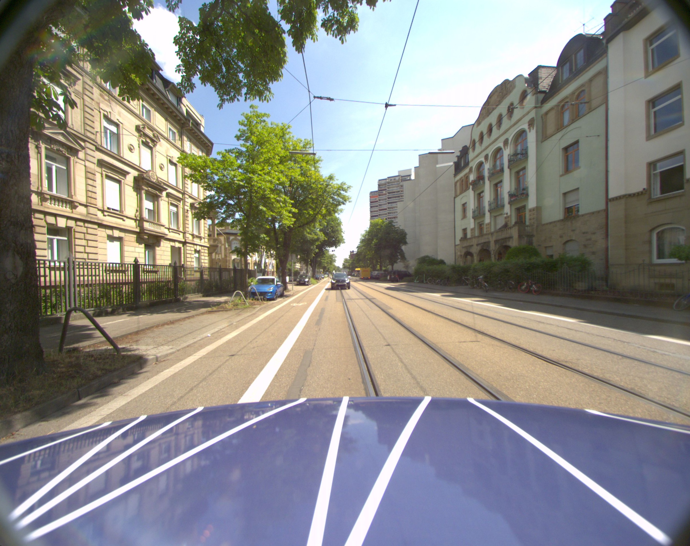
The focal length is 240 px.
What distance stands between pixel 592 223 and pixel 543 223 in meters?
3.99

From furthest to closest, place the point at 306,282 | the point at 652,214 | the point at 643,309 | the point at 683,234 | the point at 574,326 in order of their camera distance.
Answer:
the point at 306,282, the point at 652,214, the point at 683,234, the point at 643,309, the point at 574,326

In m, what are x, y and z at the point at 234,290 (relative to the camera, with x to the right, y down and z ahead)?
(-9.39, 1.23, 20.38)

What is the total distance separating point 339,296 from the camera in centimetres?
1717

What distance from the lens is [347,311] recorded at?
1016cm

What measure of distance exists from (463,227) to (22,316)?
122 ft

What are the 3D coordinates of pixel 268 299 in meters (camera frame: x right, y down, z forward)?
(-4.58, 1.38, 14.19)

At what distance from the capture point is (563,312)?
9215 mm

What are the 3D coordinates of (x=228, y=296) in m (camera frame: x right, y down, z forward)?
(-8.55, 1.46, 17.50)

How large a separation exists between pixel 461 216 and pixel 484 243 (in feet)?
33.6

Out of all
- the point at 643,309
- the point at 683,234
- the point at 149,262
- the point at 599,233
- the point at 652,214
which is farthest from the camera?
the point at 149,262

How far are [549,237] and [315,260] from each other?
3902 centimetres

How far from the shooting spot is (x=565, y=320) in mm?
7854

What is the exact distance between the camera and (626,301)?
9553 millimetres

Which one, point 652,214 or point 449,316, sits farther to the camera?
point 652,214

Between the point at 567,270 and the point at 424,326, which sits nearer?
the point at 424,326

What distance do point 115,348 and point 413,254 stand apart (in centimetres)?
6223

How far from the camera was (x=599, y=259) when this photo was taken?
16.1 m

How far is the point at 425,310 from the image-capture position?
397 inches

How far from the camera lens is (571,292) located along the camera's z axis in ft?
43.3

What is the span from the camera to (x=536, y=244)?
808 inches

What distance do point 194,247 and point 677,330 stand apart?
30.5 metres
